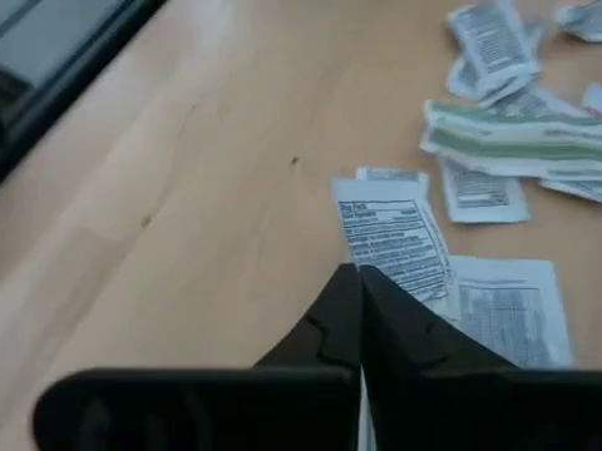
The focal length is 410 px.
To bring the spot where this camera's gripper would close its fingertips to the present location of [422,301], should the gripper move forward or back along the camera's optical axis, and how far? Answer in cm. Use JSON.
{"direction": "forward", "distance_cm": 4.8}

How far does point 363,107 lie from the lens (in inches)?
8.25

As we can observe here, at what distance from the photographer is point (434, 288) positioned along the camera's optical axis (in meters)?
0.159

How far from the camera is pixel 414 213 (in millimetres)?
175

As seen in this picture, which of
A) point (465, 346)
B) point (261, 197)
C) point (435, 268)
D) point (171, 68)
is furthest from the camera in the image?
point (171, 68)

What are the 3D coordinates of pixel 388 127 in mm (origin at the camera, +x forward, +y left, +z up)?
(201, -43, 48)

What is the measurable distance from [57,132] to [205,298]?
0.455 feet

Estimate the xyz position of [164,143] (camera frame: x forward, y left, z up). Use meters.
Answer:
(0.215, 0.070, 0.042)

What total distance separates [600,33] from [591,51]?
0.045 feet

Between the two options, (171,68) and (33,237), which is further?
(171,68)

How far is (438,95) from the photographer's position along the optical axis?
8.14 inches

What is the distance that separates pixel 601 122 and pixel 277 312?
168mm

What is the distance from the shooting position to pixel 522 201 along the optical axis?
0.565ft

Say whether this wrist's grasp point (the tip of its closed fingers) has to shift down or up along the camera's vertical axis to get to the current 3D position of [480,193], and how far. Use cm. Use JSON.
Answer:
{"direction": "up", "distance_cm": 3.3}

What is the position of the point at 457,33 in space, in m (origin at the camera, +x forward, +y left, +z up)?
(0.221, -0.086, 0.106)

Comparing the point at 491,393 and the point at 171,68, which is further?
the point at 171,68

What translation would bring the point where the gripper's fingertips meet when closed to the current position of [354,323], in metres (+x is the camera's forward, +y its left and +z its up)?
(-0.034, 0.005, 0.001)

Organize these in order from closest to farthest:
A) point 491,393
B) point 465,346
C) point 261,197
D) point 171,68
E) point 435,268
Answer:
point 491,393
point 465,346
point 435,268
point 261,197
point 171,68

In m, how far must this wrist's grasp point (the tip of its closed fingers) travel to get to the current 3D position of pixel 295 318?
0.058

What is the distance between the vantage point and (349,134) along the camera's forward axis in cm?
20.2

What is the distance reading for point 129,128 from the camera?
0.224 meters

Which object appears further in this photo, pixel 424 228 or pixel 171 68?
pixel 171 68

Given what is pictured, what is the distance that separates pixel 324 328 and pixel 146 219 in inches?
5.71

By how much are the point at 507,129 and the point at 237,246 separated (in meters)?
0.135

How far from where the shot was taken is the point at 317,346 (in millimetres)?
66

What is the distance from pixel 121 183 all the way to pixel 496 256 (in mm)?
177

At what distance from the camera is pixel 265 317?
16.3 centimetres
